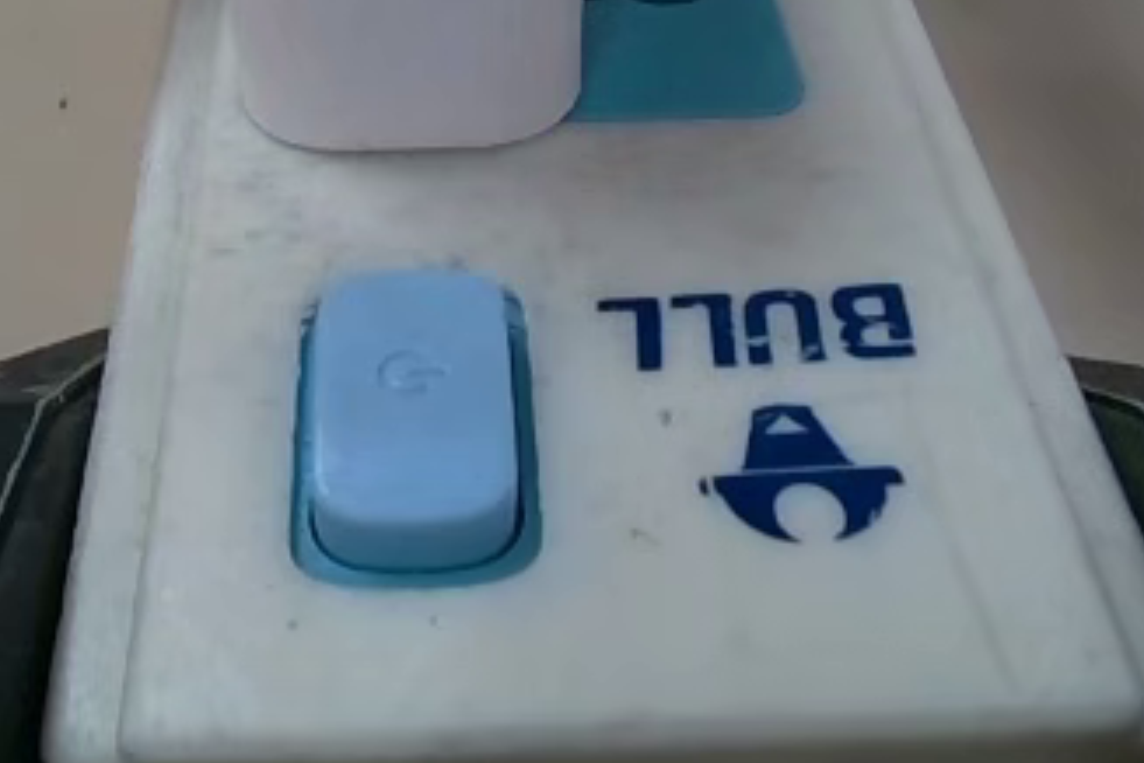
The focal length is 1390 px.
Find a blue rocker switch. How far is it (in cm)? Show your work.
Location: (407, 425)
Opposite edges: (302, 421), (516, 421)
Size in the image = 516 − 302 = 214 px
Actual size ≈ 1.1 cm
Depth = focal length × actual size ÷ size in the image = 1390 × 1.1 ÷ 214 = 7.1 cm
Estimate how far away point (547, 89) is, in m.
0.088
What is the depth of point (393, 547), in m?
0.068
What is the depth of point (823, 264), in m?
0.082
